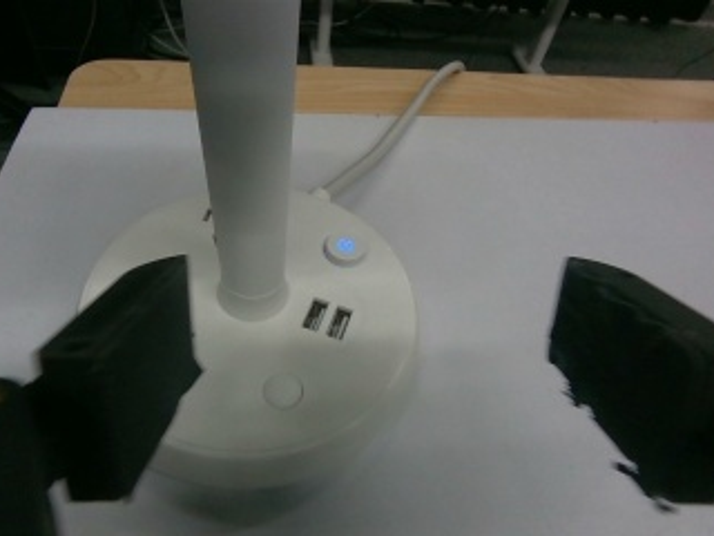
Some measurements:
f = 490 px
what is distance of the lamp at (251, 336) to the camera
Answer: 15.8 centimeters, roughly.
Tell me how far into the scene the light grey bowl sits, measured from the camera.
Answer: The camera can't see the light grey bowl from here.
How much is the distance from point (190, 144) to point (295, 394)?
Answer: approx 17.5 centimeters
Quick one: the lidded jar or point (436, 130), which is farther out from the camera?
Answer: I can't spot any lidded jar.
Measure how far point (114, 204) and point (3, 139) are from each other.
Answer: 127.1 centimeters
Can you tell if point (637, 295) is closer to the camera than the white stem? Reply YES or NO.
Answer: YES
